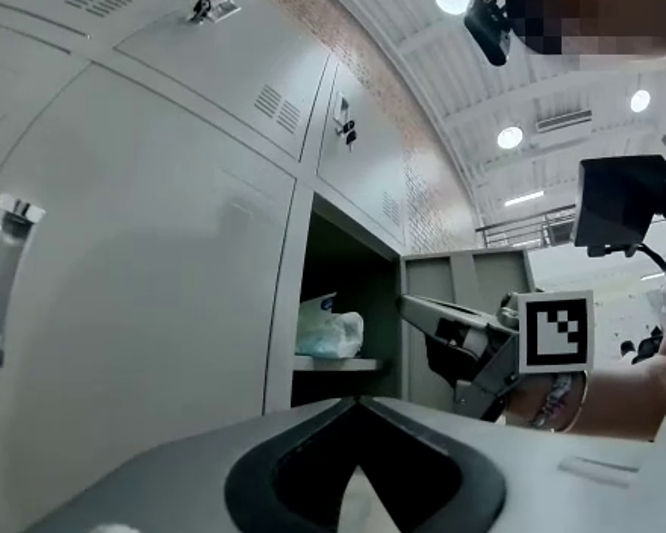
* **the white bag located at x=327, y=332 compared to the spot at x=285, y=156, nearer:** The spot at x=285, y=156.
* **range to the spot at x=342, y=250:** 43.7 cm.
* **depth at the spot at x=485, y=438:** 5.2 cm.
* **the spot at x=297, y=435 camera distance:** 6.7 cm.
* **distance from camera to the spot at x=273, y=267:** 23.1 cm.
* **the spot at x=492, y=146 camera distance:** 414.8 cm.
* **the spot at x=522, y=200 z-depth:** 456.1 cm.
